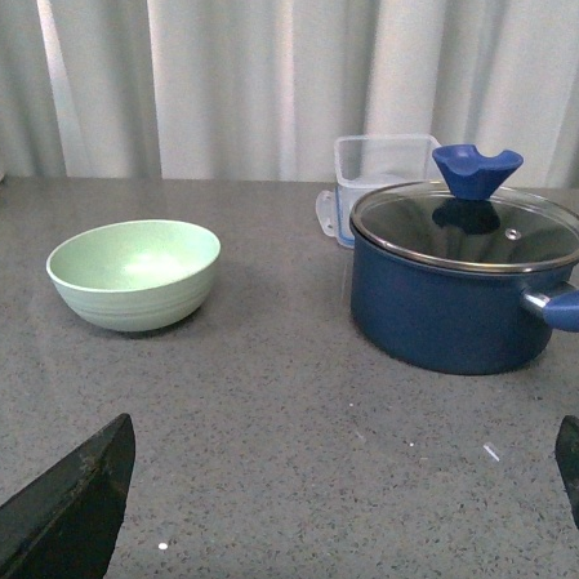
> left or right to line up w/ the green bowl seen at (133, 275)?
The answer is left.
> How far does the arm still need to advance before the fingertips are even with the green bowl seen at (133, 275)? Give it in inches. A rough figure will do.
The green bowl seen at (133, 275): 13 inches.
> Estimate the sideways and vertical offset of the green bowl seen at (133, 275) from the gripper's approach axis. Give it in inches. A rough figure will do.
You'd move 6 inches left and 5 inches down.
